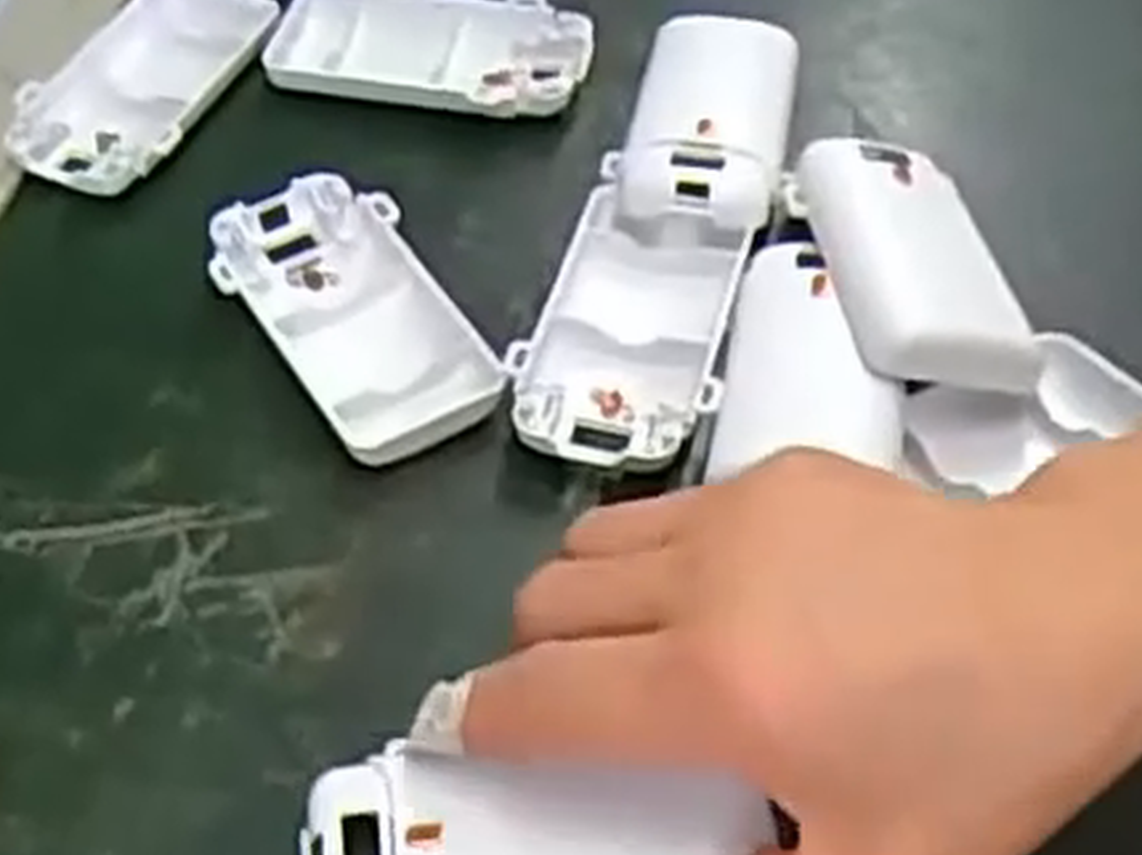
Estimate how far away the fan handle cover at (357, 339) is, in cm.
42.9
